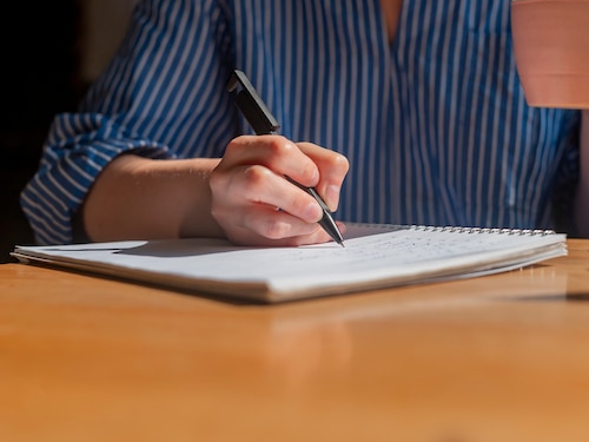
| estimated 3D distance, the black pen located at (272, 126) to the pink ceramic cup located at (569, 47) | 0.2 m |
| nearer item, the spiral notebook vs the black pen | the spiral notebook |
| measured depth of point (475, 149) | 1.3 m |
| the pink ceramic cup depth (from camera) | 0.9 m |
| depth reading for point (308, 93) | 1.3 m |
| point (439, 160) depth estimate | 1.3 m |
